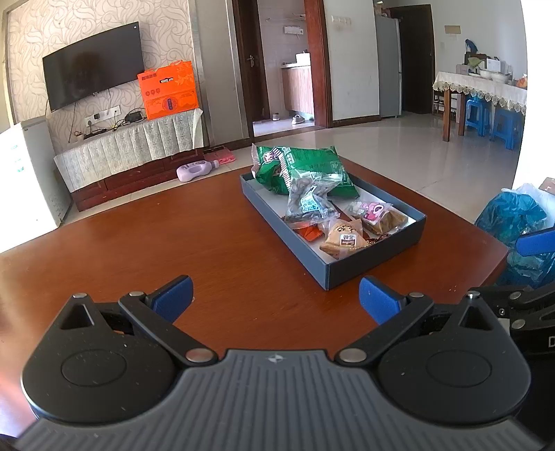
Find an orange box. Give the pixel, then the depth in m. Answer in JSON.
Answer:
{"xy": [168, 88], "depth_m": 1.586}

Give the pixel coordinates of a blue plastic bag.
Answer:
(517, 215)

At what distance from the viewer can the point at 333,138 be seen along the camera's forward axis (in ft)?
8.092

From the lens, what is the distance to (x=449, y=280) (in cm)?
27.4

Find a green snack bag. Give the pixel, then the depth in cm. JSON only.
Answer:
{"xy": [312, 166], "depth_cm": 41.2}

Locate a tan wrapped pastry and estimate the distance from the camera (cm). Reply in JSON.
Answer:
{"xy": [343, 237], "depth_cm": 30.8}

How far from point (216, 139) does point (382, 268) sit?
89.26 inches

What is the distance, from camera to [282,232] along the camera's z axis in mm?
371

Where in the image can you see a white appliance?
(24,173)

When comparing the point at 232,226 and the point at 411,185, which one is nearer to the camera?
the point at 232,226

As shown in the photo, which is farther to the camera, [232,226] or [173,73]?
[173,73]

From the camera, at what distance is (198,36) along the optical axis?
1.795m

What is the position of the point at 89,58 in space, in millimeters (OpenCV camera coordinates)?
(-1577, -1339, 1417)

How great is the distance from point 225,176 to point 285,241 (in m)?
0.320

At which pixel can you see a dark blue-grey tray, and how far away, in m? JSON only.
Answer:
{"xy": [374, 263], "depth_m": 0.313}

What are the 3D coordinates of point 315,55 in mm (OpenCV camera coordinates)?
(405, -1817, 2465)

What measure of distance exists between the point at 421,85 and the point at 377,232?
4.385 metres

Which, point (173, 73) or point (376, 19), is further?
point (376, 19)

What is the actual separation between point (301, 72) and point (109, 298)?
3435 mm

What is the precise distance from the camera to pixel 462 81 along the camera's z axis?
69.89 inches

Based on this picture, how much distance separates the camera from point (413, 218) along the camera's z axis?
34.9 cm

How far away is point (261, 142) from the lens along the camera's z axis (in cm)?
255.7

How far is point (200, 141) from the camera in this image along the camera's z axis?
1.864 m
